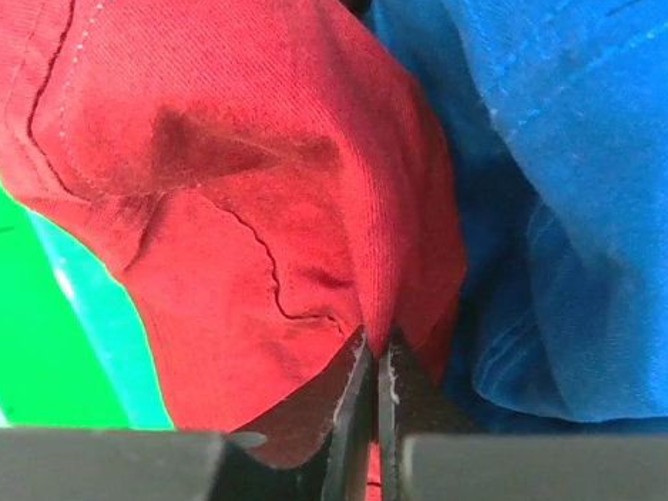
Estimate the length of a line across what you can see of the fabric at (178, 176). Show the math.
Real span ≈ 9.7 cm
Opposite edges: (2, 180), (450, 172)
Span in the image = √((450 - 2)² + (180 - 172)²) = 448 px
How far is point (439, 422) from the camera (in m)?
0.085
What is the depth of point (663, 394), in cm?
8.6
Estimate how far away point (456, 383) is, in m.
0.169
